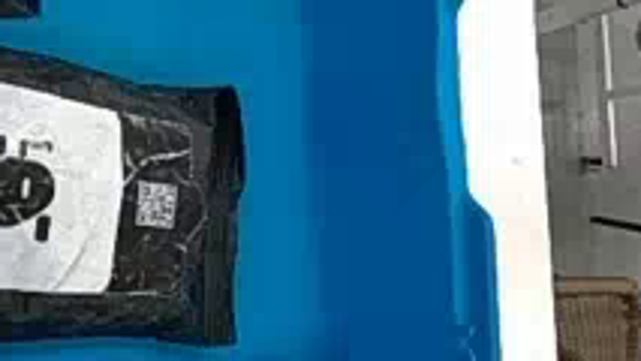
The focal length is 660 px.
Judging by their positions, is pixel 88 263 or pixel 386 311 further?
pixel 386 311

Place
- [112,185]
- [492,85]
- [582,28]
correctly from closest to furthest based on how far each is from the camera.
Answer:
[112,185], [492,85], [582,28]

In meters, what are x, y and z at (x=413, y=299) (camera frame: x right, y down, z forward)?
(0.035, 0.046, 0.254)

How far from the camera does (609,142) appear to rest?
6.705 feet

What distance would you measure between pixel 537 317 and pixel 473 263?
0.19 meters

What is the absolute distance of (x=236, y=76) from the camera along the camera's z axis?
264 mm

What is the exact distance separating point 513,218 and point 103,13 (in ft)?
0.90

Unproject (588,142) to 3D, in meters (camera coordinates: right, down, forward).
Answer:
(0.836, -0.118, 2.113)

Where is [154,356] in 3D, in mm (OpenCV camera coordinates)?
(-60, 64, 231)

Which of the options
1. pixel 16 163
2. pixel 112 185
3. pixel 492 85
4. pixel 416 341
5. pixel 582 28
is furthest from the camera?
pixel 582 28

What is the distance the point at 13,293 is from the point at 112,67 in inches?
3.62

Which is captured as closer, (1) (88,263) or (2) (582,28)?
(1) (88,263)

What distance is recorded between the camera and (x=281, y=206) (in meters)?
0.28

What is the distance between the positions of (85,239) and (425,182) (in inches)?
5.02

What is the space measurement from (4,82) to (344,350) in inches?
6.74

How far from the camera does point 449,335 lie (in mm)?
245

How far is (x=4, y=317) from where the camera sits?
0.550 ft

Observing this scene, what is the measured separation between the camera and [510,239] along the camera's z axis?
39.9 cm

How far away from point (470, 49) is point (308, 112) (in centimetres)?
14.4

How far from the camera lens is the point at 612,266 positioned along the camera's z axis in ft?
7.09

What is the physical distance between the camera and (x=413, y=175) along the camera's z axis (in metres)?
0.25

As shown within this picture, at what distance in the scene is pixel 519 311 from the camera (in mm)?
400

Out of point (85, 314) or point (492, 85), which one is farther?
point (492, 85)
